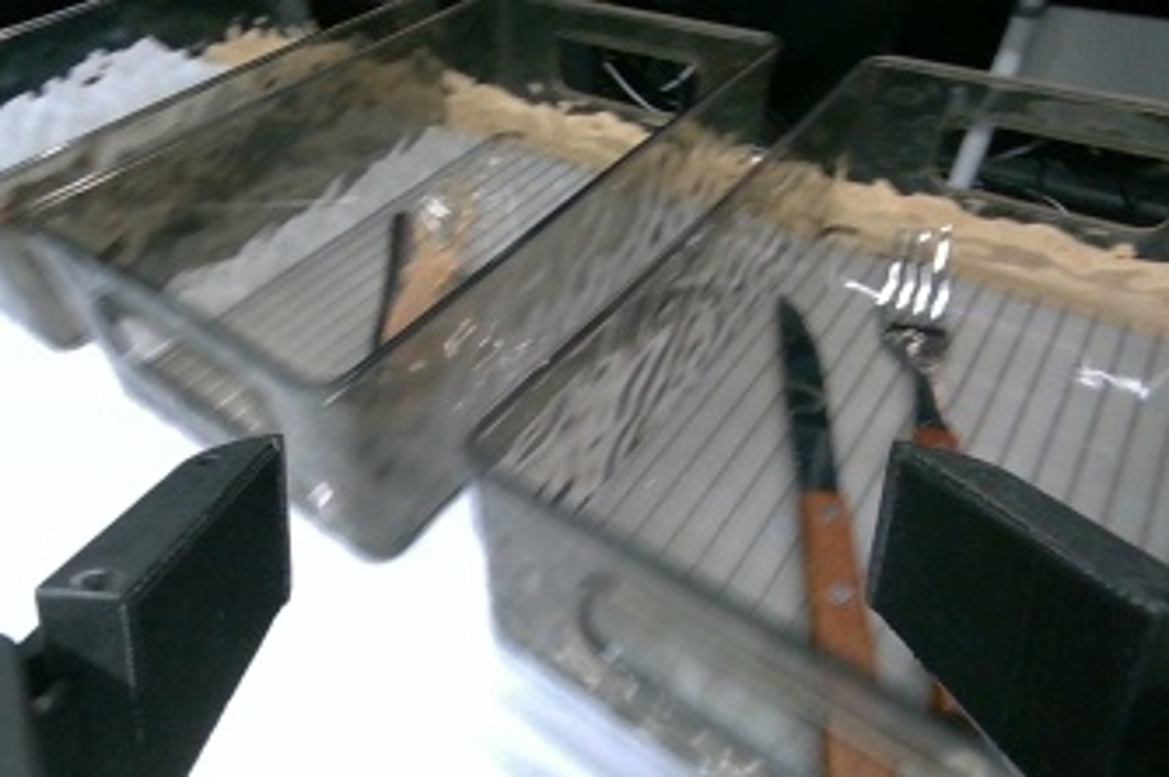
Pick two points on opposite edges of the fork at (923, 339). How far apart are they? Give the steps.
Real span ≈ 2.5 cm
Edges: (884, 341), (951, 339)
Span in pixels = √((951 - 884)² + (341 - 339)²) = 67 px
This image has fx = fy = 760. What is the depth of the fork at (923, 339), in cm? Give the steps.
Distance = focal length × real span / span in pixels = 760 × 2.5 / 67 = 28.4 cm
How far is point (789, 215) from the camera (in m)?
0.290
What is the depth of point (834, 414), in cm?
26.5
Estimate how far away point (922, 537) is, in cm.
8.9
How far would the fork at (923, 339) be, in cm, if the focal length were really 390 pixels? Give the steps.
Distance = focal length × real span / span in pixels = 390 × 2.5 / 67 = 14.6 cm
